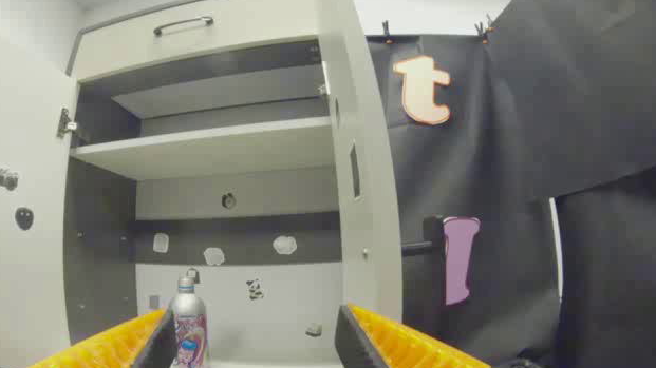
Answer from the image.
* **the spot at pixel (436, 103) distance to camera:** 1.090 metres
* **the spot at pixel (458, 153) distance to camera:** 1.046 metres
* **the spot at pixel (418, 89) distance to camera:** 1.108 metres
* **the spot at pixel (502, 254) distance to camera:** 0.980 metres
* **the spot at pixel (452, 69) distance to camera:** 1.123 metres
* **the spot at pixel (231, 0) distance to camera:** 0.535 metres
